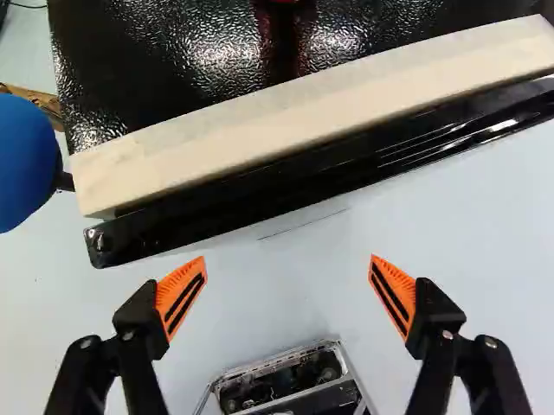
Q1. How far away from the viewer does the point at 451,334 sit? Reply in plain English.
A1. Looking through the camera, the point at 451,334 is about 4.1 in away.

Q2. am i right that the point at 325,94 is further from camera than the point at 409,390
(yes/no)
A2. no

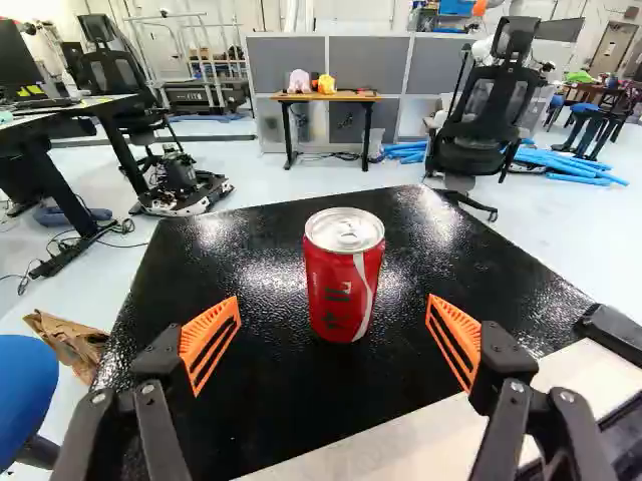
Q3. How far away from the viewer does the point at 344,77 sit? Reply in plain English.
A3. Looking through the camera, the point at 344,77 is about 99.4 in away.

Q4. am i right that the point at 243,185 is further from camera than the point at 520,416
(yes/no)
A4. yes

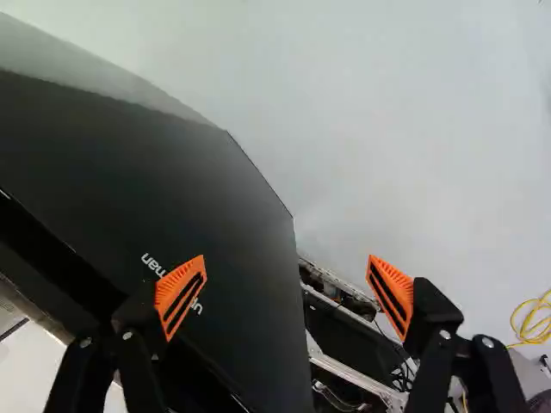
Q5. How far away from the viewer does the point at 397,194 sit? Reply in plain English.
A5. Looking through the camera, the point at 397,194 is about 35.2 in away.

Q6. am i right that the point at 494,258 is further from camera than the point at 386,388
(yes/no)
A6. yes

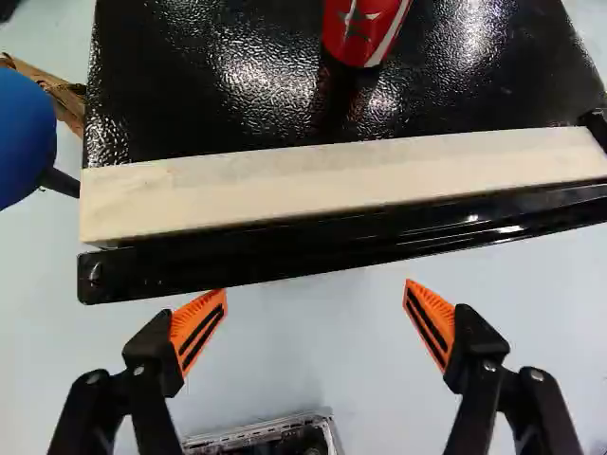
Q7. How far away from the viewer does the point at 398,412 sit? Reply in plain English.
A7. Looking through the camera, the point at 398,412 is about 34.0 in away.

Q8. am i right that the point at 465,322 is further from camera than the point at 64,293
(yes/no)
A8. no

